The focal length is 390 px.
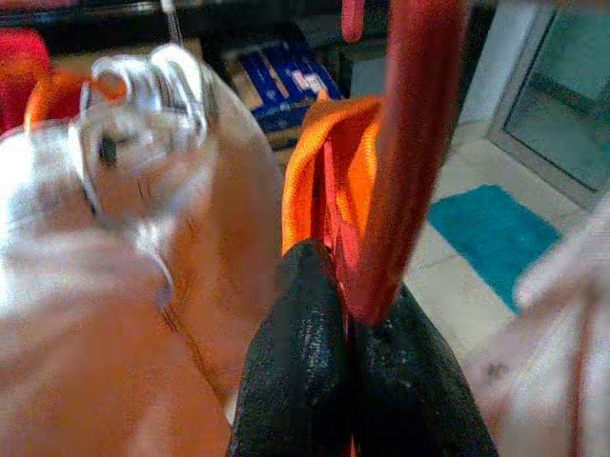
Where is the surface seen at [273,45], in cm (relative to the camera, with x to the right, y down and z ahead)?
(-8.4, -46.8, 100.6)

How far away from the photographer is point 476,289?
102.9cm

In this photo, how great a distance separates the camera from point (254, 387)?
6.0 centimetres

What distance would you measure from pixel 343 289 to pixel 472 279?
1.089 m

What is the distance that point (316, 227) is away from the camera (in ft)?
0.402

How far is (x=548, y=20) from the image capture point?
1132 millimetres

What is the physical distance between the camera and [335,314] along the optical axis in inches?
2.58

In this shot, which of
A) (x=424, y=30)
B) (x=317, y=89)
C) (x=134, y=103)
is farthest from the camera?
(x=317, y=89)

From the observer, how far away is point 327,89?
0.950 metres

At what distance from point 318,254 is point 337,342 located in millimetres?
23

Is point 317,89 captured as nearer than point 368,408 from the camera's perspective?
No

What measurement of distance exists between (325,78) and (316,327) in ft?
3.238

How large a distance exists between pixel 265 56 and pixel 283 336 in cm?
103.7

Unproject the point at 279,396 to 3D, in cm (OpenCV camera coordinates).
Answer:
(-0.4, 2.6, 5.7)

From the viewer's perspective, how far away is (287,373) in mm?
59

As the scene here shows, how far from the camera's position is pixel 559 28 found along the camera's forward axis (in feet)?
3.756

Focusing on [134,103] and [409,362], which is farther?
[134,103]

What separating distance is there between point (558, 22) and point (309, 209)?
1402 mm

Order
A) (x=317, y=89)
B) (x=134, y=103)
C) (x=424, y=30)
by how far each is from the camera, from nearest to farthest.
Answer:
(x=424, y=30)
(x=134, y=103)
(x=317, y=89)

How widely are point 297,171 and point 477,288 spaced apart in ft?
3.417

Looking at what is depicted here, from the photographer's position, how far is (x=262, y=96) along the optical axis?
2.957ft

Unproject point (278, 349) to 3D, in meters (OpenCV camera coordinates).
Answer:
(-0.004, 0.020, 0.062)
